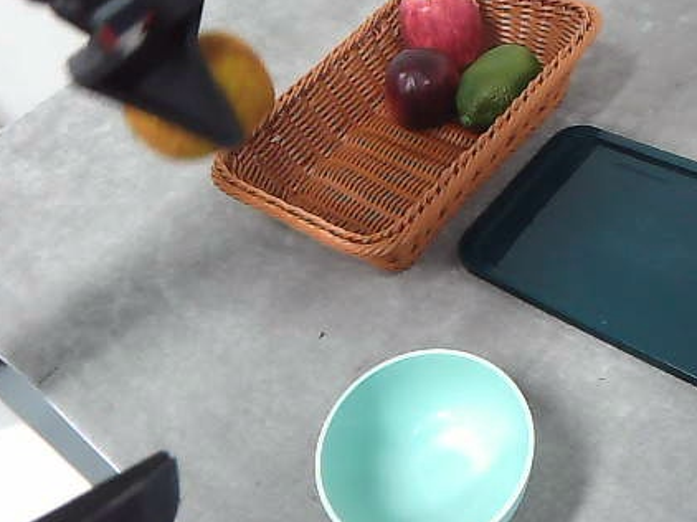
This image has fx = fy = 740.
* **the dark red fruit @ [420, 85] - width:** 55 millimeters
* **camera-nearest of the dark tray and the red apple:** the dark tray
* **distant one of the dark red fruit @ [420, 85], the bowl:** the dark red fruit
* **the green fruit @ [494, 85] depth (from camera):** 559 millimeters
